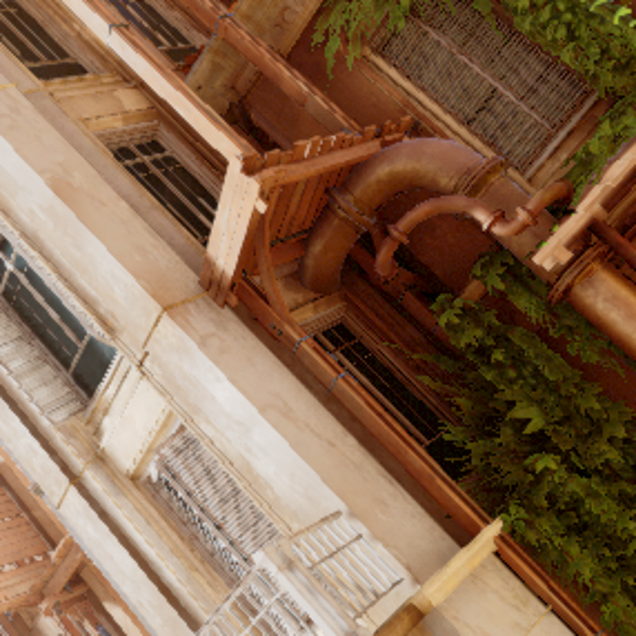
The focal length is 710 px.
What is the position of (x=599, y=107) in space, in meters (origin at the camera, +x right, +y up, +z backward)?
(3.08, 2.19, -8.52)

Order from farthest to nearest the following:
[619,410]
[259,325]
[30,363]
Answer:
[30,363]
[259,325]
[619,410]

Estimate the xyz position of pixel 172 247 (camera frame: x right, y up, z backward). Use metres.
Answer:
(-1.68, 0.73, -8.50)

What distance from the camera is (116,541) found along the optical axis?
27.0 feet

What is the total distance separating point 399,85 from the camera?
9436mm

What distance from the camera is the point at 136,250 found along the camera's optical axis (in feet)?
26.5

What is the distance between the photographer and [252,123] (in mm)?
10933

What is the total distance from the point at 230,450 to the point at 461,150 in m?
3.94

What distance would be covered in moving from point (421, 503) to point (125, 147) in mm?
6427

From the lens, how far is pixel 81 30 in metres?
11.4

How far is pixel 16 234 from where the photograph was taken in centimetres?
908

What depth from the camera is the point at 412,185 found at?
27.0 ft

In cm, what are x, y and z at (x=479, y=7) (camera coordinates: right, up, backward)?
(181, 337, -900)

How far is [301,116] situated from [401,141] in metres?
1.55

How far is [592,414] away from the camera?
7.48 m

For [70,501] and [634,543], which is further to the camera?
[70,501]

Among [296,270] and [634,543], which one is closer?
[634,543]

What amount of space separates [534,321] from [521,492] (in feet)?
6.13

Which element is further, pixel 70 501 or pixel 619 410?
pixel 70 501

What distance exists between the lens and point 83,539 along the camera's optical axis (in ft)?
28.0

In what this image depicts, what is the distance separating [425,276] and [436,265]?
1.40ft

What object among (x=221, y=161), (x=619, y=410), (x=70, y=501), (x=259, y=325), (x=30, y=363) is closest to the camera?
(x=619, y=410)

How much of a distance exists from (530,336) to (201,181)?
16.5 ft
